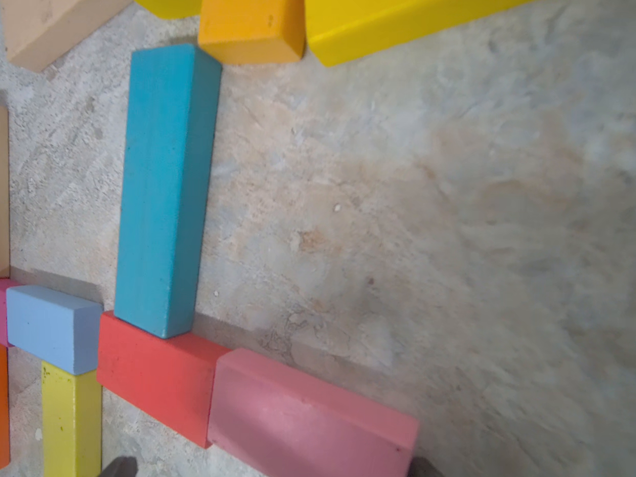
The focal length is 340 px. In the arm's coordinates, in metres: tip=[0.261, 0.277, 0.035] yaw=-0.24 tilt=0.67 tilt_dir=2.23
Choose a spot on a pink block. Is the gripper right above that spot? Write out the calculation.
Pink block: at (309, 444)
Spot straight below the gripper: (282, 457)
Error right in the picture ≈ 0.009 m
Error up in the picture ≈ 0.006 m
Picture right, in the arm's axes = (cos(yaw), sin(yaw)) = (cos(-0.24), sin(-0.24)) = (0.971, -0.238)
Picture up, in the arm's axes = (-sin(yaw), cos(yaw)) = (0.238, 0.971)
Move = error right × picture right + error up × picture up = 0.009 × (0.971, -0.238) + 0.006 × (0.238, 0.971) = (0.010, 0.004) m
New position = tip + move = (0.261, 0.277) + (0.010, 0.004) = (0.271, 0.281) m
Distance to move = √(0.010² + 0.004²) = 0.011 m
Lined up (within 0.02 m)? 0.011 < 0.02, so yes
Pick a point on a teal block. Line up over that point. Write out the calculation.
Teal block: at (166, 188)
Spot straight below the gripper: (282, 457)
Error right in the picture ≈ -0.043 m
Error up in the picture ≈ 0.076 m
Picture right, in the arm's axes = (cos(yaw), sin(yaw)) = (cos(-0.24), sin(-0.24)) = (0.971, -0.238)
Picture up, in the arm's axes = (-sin(yaw), cos(yaw)) = (0.238, 0.971)
Move = error right × picture right + error up × picture up = -0.043 × (0.971, -0.238) + 0.076 × (0.238, 0.971) = (-0.024, 0.084) m
New position = tip + move = (0.261, 0.277) + (-0.024, 0.084) = (0.237, 0.361) m
Distance to move = √((-0.024)² + 0.084²) = 0.087 m
Lined up before the move (within 0.02 m)? 0.087 ≥ 0.02, so no
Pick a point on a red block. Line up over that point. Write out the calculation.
Red block: at (158, 376)
Spot straight below the gripper: (282, 457)
Error right in the picture ≈ -0.051 m
Error up in the picture ≈ 0.014 m
Picture right, in the arm's axes = (cos(yaw), sin(yaw)) = (cos(-0.24), sin(-0.24)) = (0.971, -0.238)
Picture up, in the arm's axes = (-sin(yaw), cos(yaw)) = (0.238, 0.971)
Move = error right × picture right + error up × picture up = -0.051 × (0.971, -0.238) + 0.014 × (0.238, 0.971) = (-0.046, 0.026) m
New position = tip + move = (0.261, 0.277) + (-0.046, 0.026) = (0.215, 0.303) m
Distance to move = √((-0.046)² + 0.026²) = 0.053 m
Lined up before the move (within 0.02 m)? 0.053 ≥ 0.02, so no
